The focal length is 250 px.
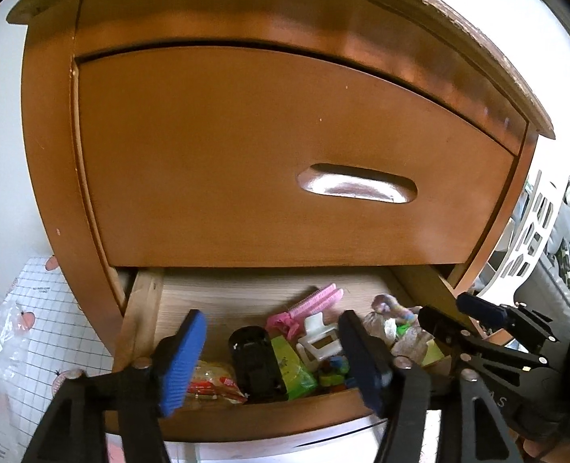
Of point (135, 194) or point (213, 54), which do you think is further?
point (135, 194)

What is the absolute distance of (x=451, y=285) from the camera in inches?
10.56

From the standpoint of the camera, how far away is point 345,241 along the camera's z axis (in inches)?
7.28

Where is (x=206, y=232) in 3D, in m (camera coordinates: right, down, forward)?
(-0.051, 0.000, 0.156)

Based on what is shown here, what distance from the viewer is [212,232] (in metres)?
0.157

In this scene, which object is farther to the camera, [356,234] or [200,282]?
[200,282]

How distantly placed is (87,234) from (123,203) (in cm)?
3.8

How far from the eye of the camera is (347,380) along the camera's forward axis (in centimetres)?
17.8

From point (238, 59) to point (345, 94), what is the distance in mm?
61

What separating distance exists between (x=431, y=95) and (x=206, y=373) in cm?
22.3

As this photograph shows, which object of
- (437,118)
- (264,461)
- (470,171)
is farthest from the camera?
(264,461)

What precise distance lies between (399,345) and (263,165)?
0.179 metres

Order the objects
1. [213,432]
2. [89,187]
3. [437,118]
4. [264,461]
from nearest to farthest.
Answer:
[213,432] → [89,187] → [437,118] → [264,461]

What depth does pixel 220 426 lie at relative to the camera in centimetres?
8.6

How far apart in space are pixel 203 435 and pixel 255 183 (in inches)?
5.49

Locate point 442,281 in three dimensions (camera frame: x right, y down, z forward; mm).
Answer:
(205, 60, 268)

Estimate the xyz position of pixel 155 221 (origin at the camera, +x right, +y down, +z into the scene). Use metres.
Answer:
(-0.083, -0.008, 0.143)

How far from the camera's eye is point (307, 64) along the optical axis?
0.110m

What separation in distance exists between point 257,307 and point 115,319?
15.6 cm

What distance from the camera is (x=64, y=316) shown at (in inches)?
13.24

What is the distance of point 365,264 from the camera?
205 mm

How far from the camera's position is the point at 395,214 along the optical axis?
0.594 feet

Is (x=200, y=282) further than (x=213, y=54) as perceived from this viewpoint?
Yes
